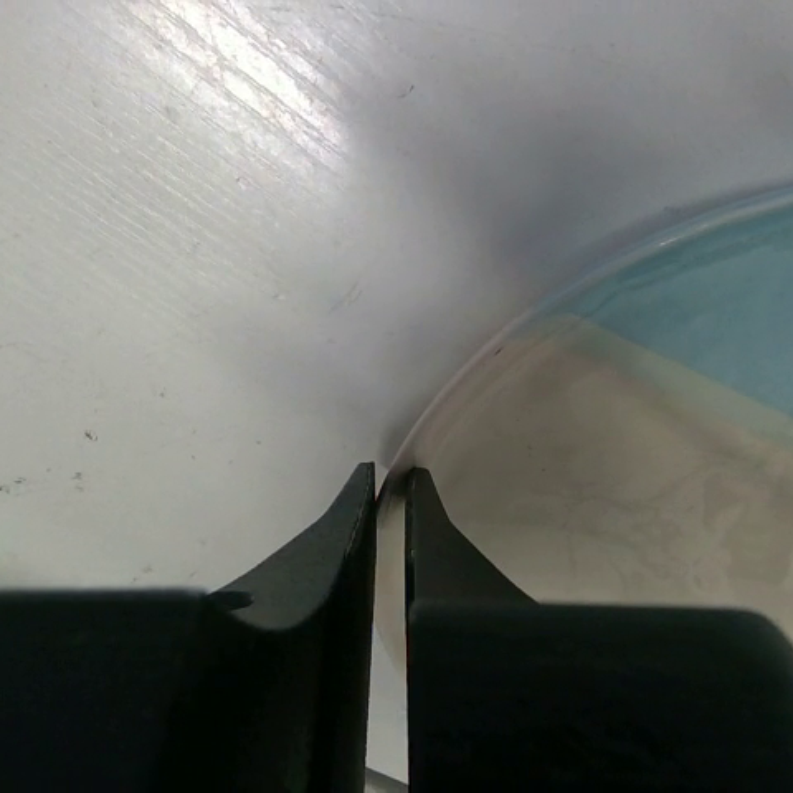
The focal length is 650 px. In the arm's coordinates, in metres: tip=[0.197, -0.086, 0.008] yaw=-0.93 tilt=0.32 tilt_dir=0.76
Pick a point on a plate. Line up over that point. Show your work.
Plate: pixel (688, 446)
Going straight down, the gripper lands at: (398, 451)
Offset right in the picture ≈ 0.067 m
Offset up in the picture ≈ 0.009 m
Picture right, in the arm's axes = (cos(yaw), sin(yaw)) = (cos(-0.93), sin(-0.93)) = (0.598, -0.802)
Picture up, in the arm's axes = (-sin(yaw), cos(yaw)) = (0.802, 0.598)
Move = offset right * picture right + offset up * picture up = 0.067 * (0.598, -0.802) + 0.009 * (0.802, 0.598) = (0.047, -0.048) m
Goal = tip + move = (0.197, -0.086) + (0.047, -0.048) = (0.244, -0.134) m
Length of the move = sqrt(0.047^2 + (-0.048)^2) = 0.067 m
Lined up to begin with (within 0.02 m)? 0.067 >= 0.02, so no
